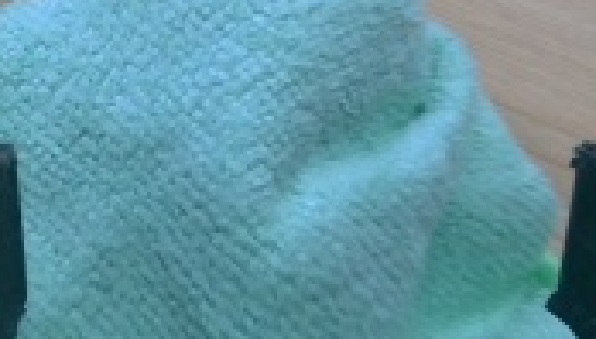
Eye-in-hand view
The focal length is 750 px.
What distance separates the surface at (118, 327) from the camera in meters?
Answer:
around 0.111 m
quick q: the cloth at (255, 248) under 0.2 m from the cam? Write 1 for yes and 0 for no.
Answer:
1
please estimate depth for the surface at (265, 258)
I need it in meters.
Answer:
around 0.107 m
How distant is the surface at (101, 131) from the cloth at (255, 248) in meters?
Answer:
around 0.032 m
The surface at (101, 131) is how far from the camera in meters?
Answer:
around 0.117 m
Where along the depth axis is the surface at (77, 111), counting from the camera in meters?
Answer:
around 0.119 m
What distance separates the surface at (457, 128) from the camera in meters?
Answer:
around 0.127 m
